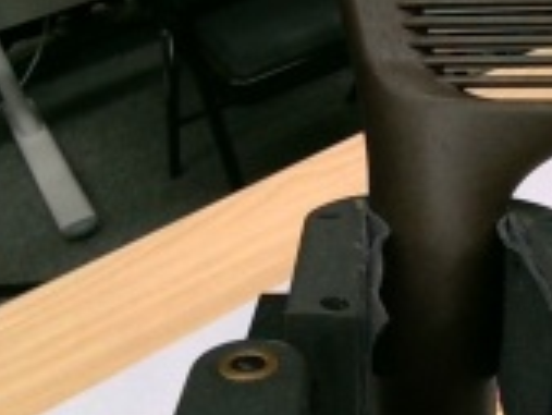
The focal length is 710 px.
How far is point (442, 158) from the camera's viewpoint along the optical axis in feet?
0.319

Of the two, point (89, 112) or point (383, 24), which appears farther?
point (89, 112)

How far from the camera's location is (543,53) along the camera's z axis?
0.105 m

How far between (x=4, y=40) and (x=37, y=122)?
26.9 cm

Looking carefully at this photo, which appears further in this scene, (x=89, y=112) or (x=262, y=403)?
(x=89, y=112)

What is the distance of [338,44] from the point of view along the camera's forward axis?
100.8 cm

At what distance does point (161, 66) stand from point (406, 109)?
1846 millimetres

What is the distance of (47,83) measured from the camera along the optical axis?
1.903 meters

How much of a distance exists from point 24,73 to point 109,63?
209 millimetres

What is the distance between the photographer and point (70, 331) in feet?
1.231

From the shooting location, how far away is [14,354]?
14.59 inches

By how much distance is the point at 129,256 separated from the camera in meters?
0.411

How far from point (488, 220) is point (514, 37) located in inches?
1.11

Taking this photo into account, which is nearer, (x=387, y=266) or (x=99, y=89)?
(x=387, y=266)

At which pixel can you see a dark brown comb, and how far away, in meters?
(436, 174), 0.097 meters

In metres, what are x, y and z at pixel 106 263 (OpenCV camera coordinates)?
(-0.092, 0.031, 0.411)

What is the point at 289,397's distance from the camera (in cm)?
6.9

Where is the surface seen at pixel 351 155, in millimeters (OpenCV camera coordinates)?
(48, -33, 448)
